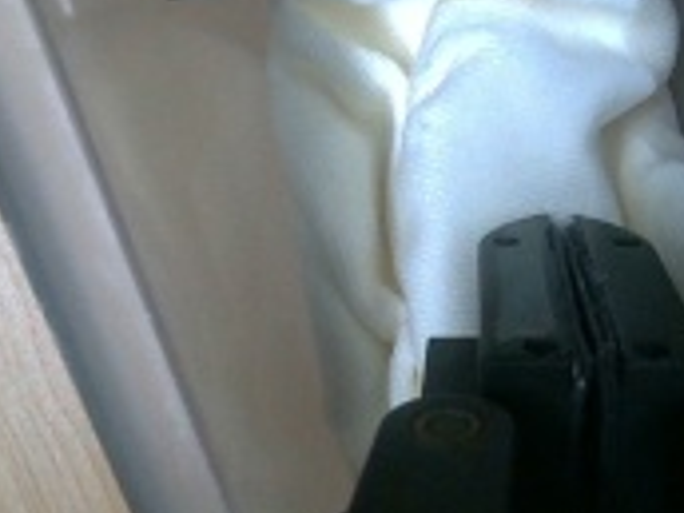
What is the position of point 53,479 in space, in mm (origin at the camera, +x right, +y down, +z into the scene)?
(-55, 43, 178)

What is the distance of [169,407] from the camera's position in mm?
78

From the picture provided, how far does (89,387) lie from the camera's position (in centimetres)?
7.8

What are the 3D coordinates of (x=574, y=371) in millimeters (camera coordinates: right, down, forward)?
(21, 10, 74)

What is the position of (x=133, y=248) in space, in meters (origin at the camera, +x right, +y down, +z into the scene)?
(-0.017, -0.001, 0.074)

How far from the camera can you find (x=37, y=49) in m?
0.068

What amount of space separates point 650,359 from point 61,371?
125mm

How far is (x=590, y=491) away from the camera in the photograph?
77 mm

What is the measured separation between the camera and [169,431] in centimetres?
7.9

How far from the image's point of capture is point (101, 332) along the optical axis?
0.248 feet

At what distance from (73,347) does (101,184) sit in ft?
0.048

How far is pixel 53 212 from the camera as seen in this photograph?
72mm

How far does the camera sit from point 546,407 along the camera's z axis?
0.075 m

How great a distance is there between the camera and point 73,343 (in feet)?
0.251
